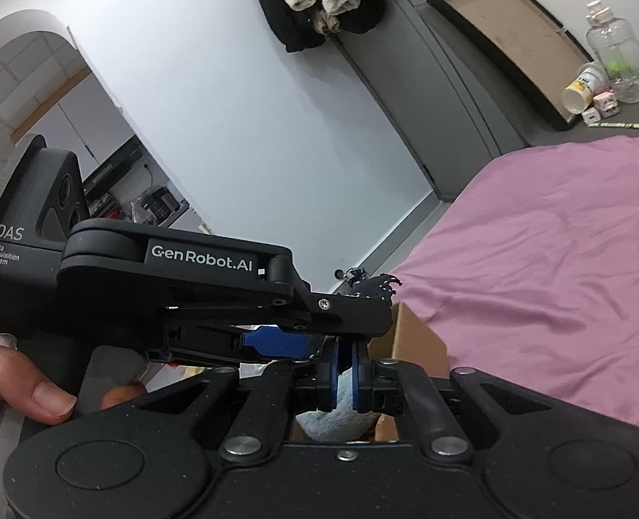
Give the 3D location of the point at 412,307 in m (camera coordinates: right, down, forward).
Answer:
(0.113, 0.059, 0.418)

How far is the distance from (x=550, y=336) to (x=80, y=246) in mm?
326

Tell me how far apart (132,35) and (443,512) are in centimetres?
153.9

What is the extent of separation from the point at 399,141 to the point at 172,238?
1590 millimetres

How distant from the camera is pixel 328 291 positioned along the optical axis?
1.508 meters

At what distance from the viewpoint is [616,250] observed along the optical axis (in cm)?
25.4

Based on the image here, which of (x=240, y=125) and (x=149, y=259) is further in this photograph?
(x=240, y=125)

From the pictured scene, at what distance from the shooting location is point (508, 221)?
0.413 m

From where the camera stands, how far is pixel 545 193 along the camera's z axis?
15.67 inches

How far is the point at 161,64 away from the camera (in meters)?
1.107

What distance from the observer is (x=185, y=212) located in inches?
91.16

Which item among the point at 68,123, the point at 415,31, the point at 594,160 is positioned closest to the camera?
the point at 594,160

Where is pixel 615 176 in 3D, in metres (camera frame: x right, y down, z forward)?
(0.365, -0.105, 0.314)

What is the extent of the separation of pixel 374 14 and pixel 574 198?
1.048m

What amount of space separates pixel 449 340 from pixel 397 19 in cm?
117.7

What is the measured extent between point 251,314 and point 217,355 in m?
0.068

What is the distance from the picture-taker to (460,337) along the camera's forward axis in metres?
0.333

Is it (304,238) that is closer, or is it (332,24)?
(332,24)

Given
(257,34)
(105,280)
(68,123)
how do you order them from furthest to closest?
(68,123)
(257,34)
(105,280)

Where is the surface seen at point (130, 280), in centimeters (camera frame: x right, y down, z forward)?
(-5.7, 0.6, 9.5)

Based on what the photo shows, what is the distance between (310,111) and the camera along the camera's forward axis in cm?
137.1

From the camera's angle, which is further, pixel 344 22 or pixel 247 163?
pixel 247 163

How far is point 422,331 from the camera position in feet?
0.949
